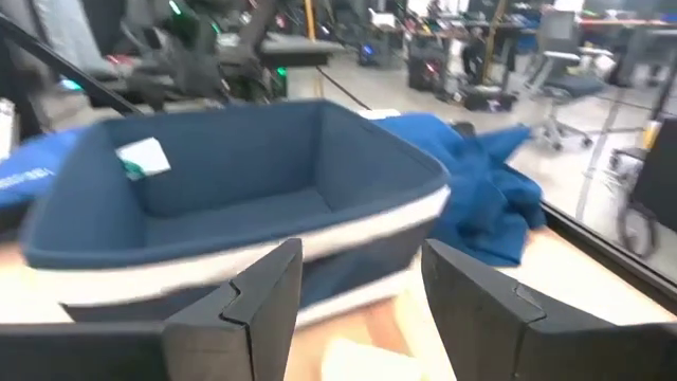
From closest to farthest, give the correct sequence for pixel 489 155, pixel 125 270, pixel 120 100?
pixel 125 270 < pixel 489 155 < pixel 120 100

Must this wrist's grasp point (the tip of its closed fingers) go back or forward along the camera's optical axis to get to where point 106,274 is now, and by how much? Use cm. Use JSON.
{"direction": "forward", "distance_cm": 6.2}

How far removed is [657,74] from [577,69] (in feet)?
3.158

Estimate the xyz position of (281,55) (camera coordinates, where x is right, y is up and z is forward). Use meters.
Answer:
(-0.161, 0.404, 1.006)

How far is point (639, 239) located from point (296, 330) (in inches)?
90.42

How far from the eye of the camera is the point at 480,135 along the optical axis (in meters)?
0.480

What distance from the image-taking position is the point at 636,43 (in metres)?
3.422

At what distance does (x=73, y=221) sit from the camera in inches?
9.52

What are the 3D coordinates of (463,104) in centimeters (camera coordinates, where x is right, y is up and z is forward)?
(159.9, 110.4, 426.8)

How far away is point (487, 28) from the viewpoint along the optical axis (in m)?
4.282

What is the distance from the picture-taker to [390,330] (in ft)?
0.944

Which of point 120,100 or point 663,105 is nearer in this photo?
point 120,100

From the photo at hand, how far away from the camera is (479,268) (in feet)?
0.269

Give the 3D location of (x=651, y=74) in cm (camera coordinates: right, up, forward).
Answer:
(322.1, 120.4, 346.5)

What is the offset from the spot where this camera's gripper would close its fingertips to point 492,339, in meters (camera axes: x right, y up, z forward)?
(0.021, -0.011, -0.040)

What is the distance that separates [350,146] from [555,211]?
275mm

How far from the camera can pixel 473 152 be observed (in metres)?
0.463

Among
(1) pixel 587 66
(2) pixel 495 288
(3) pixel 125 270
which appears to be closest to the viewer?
(2) pixel 495 288

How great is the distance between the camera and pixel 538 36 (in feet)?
9.775

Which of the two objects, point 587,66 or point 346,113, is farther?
point 587,66

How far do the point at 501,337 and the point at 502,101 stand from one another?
15.645 feet

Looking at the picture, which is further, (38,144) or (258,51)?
(258,51)

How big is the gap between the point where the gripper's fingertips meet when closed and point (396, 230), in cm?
13.6

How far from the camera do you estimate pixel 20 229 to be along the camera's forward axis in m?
0.383

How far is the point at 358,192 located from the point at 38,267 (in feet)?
0.922

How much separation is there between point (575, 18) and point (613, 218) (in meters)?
1.837

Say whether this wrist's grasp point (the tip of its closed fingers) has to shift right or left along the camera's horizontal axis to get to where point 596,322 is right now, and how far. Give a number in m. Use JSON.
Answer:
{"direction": "right", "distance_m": 0.034}
